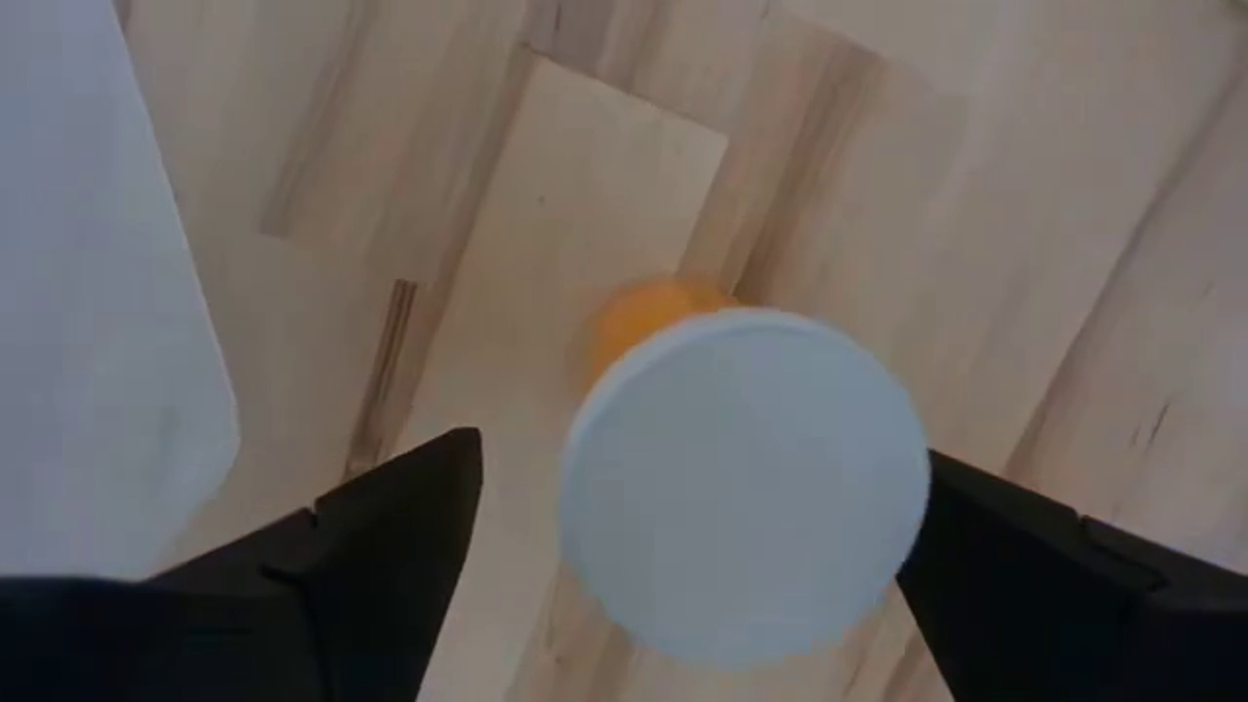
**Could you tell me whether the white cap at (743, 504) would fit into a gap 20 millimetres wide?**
no

